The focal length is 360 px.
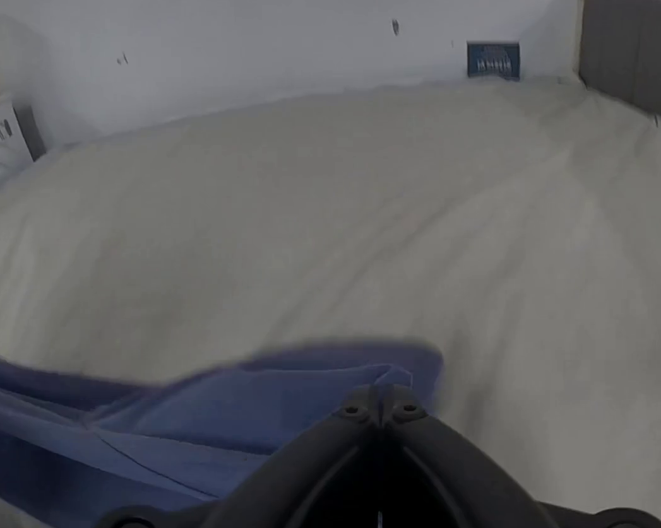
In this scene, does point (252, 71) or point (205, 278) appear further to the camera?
point (252, 71)

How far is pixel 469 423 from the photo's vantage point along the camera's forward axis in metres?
0.221

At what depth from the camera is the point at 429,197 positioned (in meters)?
0.427

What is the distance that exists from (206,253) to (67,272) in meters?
0.248

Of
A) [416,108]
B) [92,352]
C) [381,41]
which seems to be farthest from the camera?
[381,41]

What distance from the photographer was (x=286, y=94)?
109.7cm

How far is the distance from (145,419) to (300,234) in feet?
0.853

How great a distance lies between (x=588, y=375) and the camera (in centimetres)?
21.7

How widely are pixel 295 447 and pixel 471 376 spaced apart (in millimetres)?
206

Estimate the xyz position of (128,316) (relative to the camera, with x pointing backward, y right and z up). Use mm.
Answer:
(-362, -226, -61)

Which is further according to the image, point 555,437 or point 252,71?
point 252,71

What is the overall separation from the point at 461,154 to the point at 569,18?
87.8 cm

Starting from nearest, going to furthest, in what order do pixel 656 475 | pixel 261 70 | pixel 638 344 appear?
pixel 656 475, pixel 638 344, pixel 261 70

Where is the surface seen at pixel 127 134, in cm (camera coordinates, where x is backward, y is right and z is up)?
(-104.3, -69.7, 41.4)

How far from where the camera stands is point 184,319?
347mm

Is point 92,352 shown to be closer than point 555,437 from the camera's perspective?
No

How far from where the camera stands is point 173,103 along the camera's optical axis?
3.766ft

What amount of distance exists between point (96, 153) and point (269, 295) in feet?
3.190

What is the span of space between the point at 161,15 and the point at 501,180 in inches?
47.60

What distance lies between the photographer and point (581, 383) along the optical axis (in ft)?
0.705

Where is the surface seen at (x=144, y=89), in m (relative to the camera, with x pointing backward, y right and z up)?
(-1.120, -0.708, 0.621)

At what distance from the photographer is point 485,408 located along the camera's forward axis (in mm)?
226

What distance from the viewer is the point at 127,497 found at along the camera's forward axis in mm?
199
